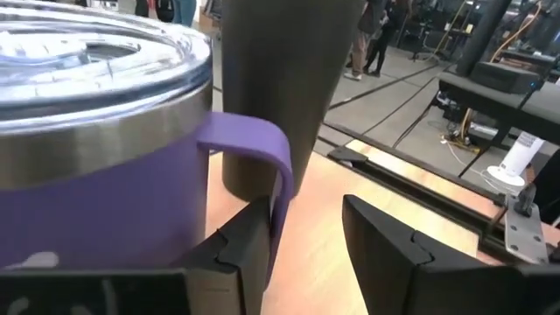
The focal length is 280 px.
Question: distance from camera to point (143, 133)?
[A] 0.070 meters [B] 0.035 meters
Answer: A

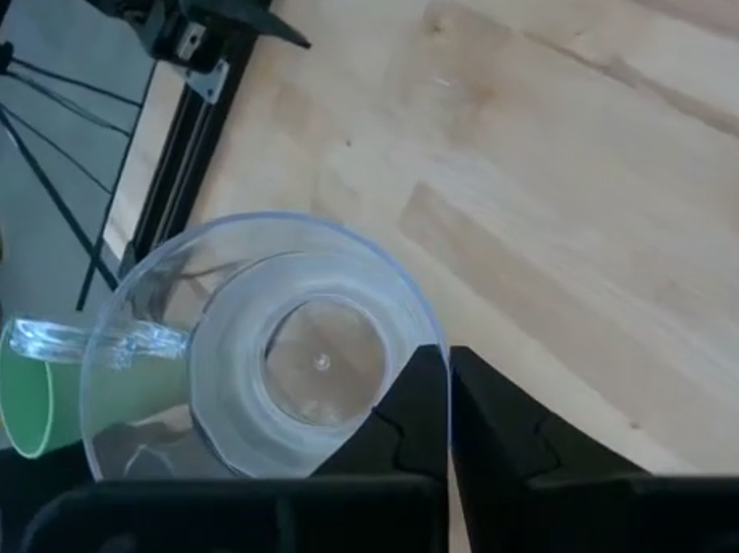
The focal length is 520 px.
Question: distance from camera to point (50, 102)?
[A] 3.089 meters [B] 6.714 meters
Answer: A

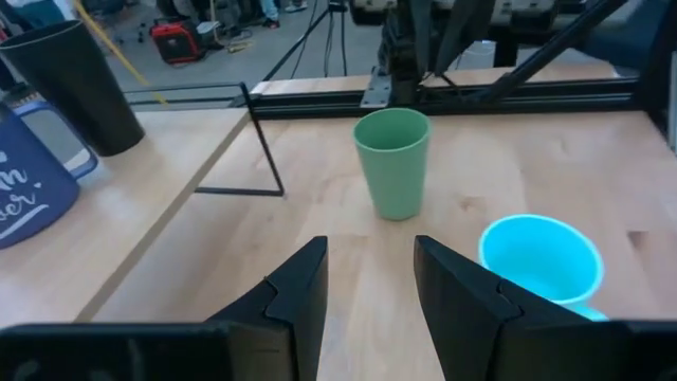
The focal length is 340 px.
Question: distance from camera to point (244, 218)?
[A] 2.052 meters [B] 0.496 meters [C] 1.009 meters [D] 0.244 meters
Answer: B

